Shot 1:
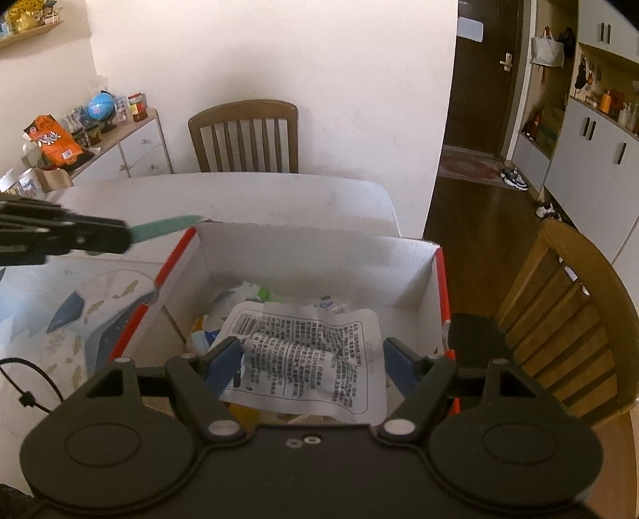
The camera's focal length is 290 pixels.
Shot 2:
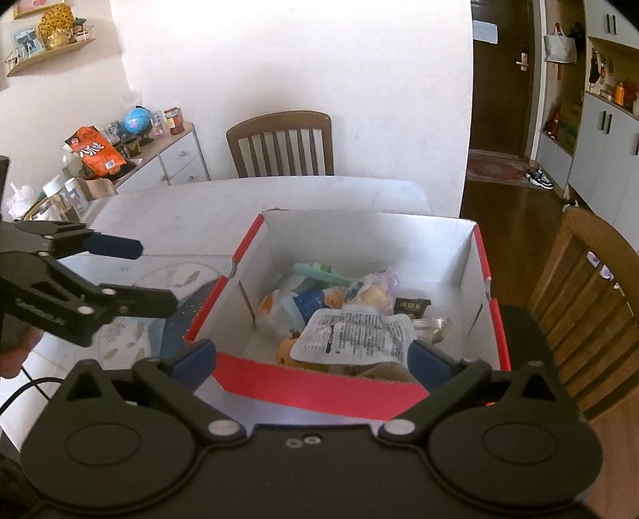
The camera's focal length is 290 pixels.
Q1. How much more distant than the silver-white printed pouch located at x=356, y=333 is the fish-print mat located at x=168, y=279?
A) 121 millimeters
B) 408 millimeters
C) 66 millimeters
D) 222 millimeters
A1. D) 222 millimeters

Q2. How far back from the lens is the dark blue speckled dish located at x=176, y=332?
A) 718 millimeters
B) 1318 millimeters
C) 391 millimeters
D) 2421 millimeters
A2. C) 391 millimeters

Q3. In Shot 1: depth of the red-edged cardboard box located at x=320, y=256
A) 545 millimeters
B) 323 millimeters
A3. B) 323 millimeters

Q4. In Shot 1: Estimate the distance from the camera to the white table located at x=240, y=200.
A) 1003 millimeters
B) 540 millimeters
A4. B) 540 millimeters

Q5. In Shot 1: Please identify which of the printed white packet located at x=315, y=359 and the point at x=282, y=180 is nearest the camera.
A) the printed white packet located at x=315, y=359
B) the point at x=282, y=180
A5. A) the printed white packet located at x=315, y=359

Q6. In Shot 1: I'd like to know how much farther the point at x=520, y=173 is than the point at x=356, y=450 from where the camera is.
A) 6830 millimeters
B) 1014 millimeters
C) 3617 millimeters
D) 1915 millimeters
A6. D) 1915 millimeters

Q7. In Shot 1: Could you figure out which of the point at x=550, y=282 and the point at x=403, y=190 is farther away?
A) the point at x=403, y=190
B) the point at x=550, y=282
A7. A) the point at x=403, y=190

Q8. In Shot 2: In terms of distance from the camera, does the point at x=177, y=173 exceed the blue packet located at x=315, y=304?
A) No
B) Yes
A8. B) Yes

